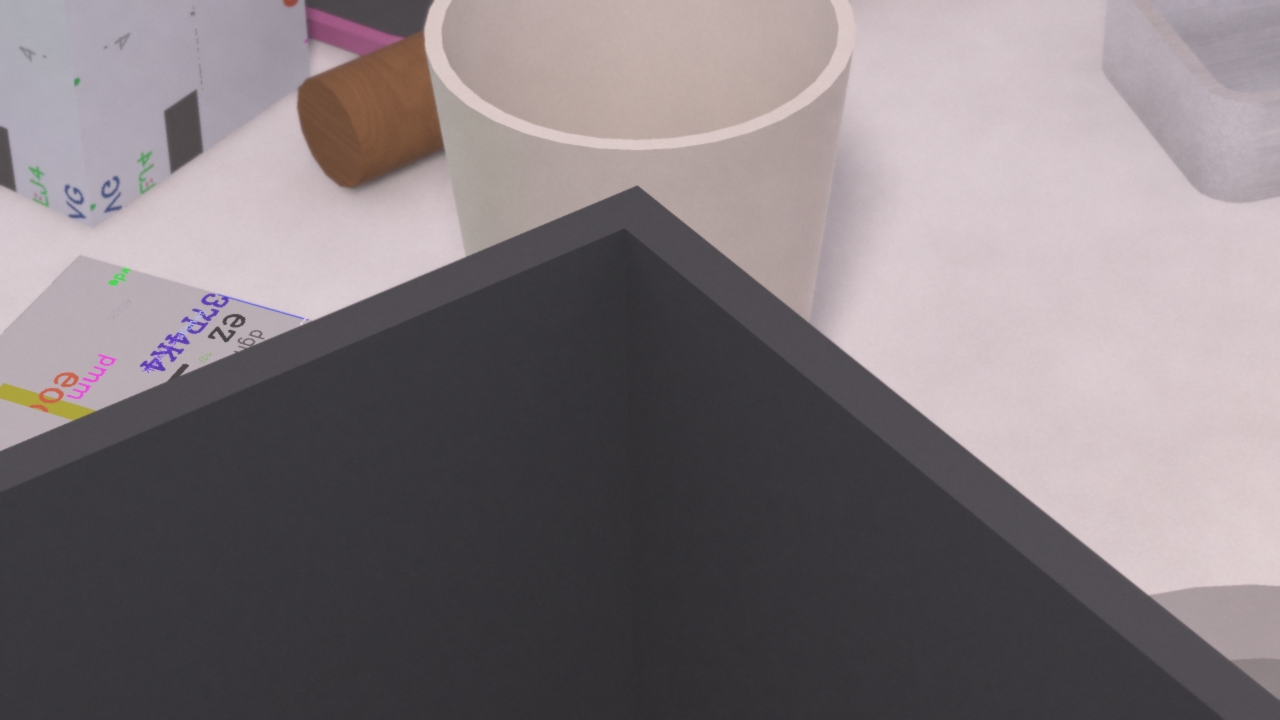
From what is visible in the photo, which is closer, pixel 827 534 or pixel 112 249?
pixel 827 534

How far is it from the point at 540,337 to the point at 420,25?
1.140 feet

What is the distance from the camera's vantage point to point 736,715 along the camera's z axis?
1.631ft

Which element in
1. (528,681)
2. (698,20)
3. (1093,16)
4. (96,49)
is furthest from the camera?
(1093,16)

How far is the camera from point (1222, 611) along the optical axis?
0.630m

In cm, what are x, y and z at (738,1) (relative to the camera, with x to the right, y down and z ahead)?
(1.8, -6.6, 66.8)

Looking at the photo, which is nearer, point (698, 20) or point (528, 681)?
point (528, 681)

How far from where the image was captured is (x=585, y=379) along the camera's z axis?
0.482m

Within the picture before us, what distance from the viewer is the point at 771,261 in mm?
638

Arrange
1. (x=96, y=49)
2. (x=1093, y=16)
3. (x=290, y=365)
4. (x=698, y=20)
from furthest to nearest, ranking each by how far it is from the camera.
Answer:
(x=1093, y=16), (x=96, y=49), (x=698, y=20), (x=290, y=365)

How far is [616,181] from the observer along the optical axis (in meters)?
0.614

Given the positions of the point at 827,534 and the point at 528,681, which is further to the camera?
the point at 528,681

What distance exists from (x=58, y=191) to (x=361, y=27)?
0.280 feet

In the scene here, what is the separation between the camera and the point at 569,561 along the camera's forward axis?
0.499 m

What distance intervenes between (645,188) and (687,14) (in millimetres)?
69

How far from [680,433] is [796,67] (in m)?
0.195

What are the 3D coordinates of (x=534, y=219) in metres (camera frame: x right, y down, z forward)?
(-0.018, -0.024, 0.626)

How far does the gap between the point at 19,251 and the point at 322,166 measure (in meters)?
0.067

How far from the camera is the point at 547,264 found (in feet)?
1.531

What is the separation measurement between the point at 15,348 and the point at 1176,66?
0.289 metres

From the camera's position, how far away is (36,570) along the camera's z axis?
44.1cm

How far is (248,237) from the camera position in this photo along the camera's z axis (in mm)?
762

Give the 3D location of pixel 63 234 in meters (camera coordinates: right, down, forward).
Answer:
(-0.121, -0.026, 0.764)
